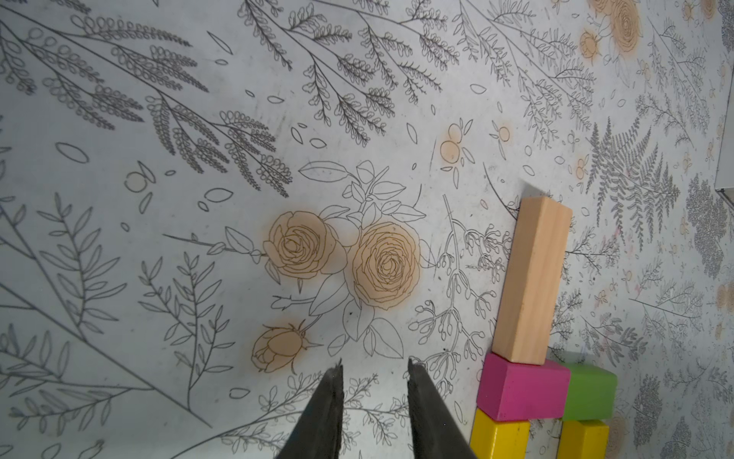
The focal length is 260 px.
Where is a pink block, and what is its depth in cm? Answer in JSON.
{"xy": [523, 391], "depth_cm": 14.2}
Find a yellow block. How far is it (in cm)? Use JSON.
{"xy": [498, 438], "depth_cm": 13.7}
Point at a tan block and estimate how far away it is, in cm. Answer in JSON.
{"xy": [544, 217], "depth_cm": 14.4}
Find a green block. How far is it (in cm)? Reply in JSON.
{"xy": [592, 386], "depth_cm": 17.3}
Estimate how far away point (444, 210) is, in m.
0.134
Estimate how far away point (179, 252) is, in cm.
8.8
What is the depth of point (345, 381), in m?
0.115
